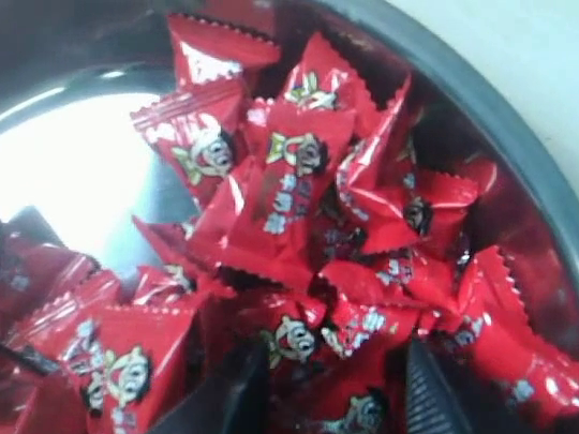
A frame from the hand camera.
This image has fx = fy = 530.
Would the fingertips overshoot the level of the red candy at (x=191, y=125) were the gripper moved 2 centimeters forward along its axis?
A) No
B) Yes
A
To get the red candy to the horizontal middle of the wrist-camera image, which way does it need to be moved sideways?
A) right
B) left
A
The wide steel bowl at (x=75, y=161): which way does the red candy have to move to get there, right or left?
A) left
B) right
A
